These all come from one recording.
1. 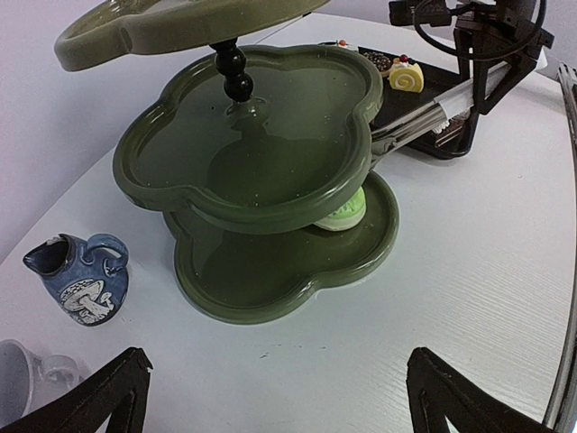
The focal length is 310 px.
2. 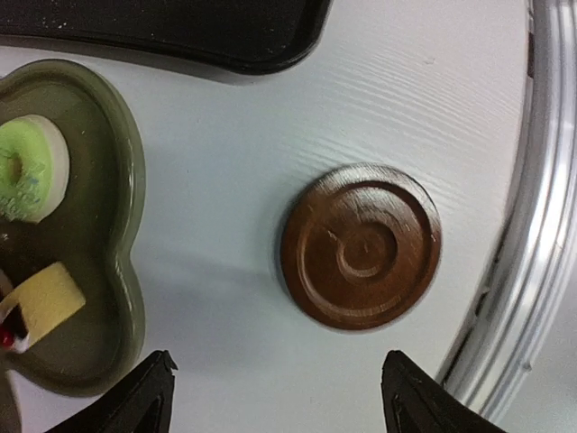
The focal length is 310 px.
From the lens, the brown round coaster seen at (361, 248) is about 7.7 inches away.
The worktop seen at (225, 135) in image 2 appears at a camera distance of 7.3 inches.
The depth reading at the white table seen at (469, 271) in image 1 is 10.7 inches.
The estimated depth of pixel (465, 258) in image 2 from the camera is 8.4 inches.
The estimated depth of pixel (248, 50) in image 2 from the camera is 7.1 inches.
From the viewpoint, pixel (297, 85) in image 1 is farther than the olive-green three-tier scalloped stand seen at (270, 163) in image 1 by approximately 2.0 inches.
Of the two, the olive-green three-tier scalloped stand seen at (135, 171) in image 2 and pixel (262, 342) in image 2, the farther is pixel (262, 342) in image 2.
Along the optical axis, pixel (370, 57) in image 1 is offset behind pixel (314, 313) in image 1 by 9.2 inches.
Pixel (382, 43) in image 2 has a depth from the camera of 7.4 inches.
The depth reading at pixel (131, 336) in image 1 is 11.0 inches.
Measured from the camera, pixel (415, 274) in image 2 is 8.0 inches away.
